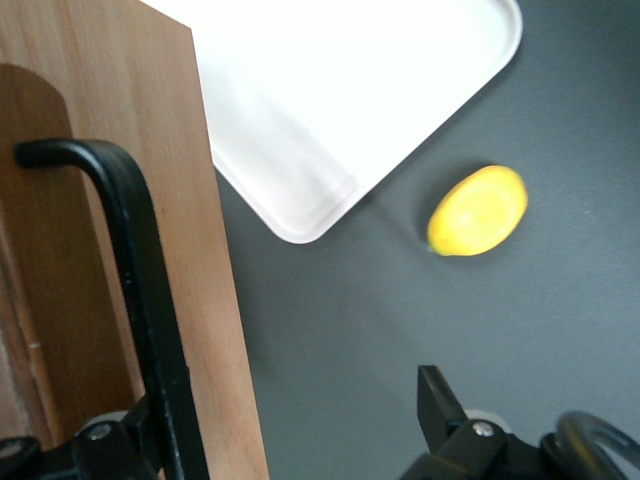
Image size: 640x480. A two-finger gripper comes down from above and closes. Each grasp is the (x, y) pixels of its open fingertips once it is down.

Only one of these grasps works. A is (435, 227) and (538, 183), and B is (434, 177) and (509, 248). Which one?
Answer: B

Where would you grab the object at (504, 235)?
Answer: [[437, 182], [509, 240]]

